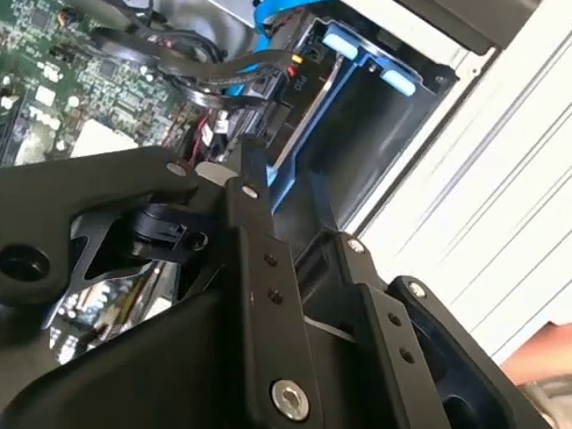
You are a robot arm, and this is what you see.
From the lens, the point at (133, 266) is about 105 mm away.
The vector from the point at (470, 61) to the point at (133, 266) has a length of 165 mm.
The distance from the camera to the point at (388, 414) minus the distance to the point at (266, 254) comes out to -21 mm.
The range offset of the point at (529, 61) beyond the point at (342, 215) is 91 mm.
